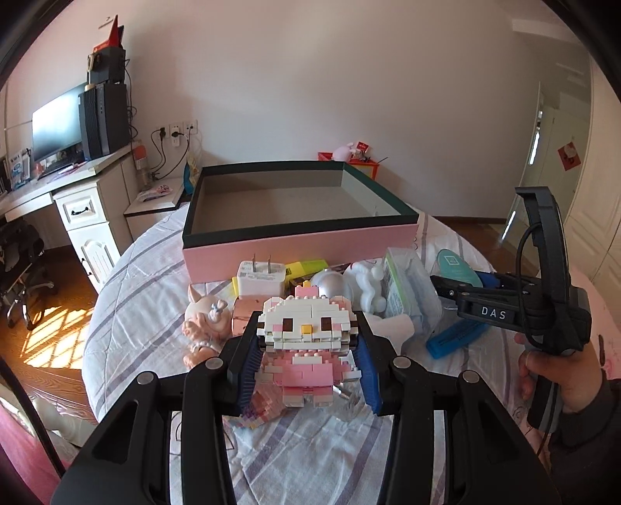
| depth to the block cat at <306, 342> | 95 millimetres |
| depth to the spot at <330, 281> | 204 millimetres |
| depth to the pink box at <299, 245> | 248 millimetres |
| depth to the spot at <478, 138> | 1590 millimetres |
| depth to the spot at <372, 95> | 1247 millimetres |
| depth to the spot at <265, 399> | 129 millimetres |
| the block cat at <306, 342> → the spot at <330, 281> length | 112 millimetres |
